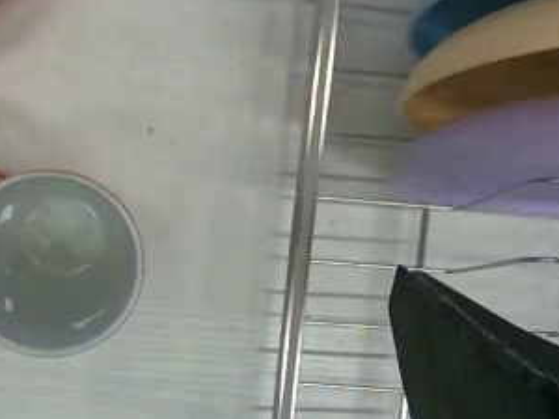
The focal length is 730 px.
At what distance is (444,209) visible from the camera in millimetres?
381

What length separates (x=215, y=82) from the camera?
350 millimetres

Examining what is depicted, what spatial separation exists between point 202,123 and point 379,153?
9.1 centimetres

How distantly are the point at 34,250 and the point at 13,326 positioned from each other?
2.9cm

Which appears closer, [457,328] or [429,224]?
[457,328]

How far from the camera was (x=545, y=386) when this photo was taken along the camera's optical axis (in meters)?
0.091

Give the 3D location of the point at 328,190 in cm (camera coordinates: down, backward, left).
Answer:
(-0.9, -36.8, -2.4)

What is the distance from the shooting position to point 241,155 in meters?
0.357

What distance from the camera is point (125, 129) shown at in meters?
0.343

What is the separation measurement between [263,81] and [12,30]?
122mm

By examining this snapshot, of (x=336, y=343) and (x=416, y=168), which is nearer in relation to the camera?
(x=416, y=168)

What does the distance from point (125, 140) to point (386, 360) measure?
0.573ft

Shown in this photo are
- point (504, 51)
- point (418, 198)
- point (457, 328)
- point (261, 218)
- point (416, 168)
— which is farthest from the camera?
point (261, 218)

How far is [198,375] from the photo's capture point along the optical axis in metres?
0.363

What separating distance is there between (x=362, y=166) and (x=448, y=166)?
0.433ft

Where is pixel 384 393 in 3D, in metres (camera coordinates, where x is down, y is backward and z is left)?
(0.096, -0.386, -0.054)

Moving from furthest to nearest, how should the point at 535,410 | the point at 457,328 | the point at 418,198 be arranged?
the point at 418,198 > the point at 457,328 > the point at 535,410

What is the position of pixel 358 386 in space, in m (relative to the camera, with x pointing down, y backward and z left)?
(0.091, -0.382, -0.040)

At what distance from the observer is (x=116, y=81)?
340 millimetres

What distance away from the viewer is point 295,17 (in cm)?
35.6

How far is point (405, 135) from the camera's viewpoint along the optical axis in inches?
14.70

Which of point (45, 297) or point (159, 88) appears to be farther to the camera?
point (159, 88)

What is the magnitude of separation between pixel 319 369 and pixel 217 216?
0.312 feet
